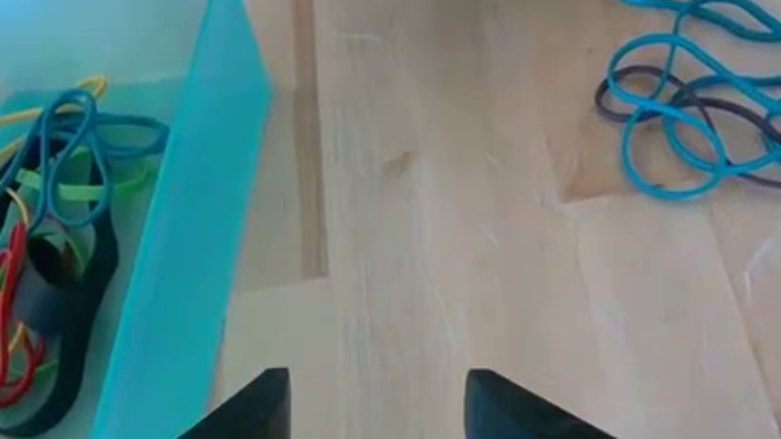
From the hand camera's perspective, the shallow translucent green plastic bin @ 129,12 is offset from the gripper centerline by 8 centimetres up.
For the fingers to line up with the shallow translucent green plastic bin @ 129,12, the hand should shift 10 centimetres left.
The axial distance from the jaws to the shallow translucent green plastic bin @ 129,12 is 20 centimetres.
